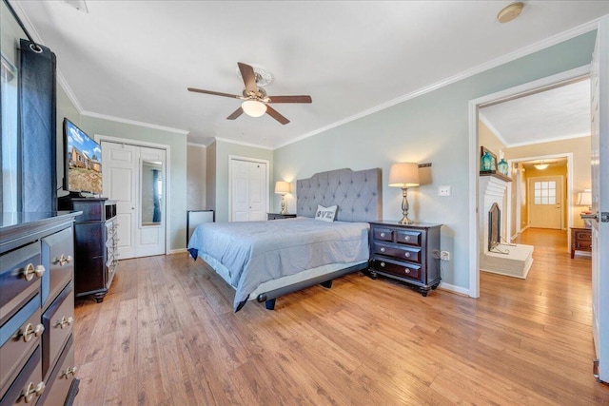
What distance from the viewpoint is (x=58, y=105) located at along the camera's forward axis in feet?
8.66

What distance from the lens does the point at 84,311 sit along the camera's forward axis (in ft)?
6.96

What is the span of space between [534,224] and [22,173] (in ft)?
38.8

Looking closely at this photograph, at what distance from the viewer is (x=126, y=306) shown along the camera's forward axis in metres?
2.22

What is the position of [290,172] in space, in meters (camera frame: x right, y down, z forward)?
(-0.32, -0.70, 5.21)

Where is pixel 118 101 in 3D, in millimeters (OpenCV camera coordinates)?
(-2622, -1435, 3209)

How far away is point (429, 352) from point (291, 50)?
2.68m

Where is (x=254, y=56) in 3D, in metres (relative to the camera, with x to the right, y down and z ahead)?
(-0.48, -1.41, 2.19)

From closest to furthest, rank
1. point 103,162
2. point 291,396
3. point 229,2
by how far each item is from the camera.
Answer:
point 291,396 < point 229,2 < point 103,162

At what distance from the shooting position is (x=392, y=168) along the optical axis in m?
2.77

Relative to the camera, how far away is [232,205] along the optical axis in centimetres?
513

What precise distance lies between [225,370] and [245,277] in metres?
0.64

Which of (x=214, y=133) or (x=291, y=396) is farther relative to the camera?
(x=214, y=133)

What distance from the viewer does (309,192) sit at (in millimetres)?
4547

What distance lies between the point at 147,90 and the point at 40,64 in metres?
1.09

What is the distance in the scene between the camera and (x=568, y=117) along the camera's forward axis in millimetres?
3734

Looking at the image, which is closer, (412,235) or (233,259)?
(233,259)

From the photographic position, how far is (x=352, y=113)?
3.63 metres

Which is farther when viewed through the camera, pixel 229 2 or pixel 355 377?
pixel 229 2

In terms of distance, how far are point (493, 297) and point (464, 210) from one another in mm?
952

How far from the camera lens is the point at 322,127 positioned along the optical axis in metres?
4.31

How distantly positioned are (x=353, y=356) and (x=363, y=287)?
1214 millimetres

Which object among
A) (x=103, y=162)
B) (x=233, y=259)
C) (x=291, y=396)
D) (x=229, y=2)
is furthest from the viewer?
(x=103, y=162)
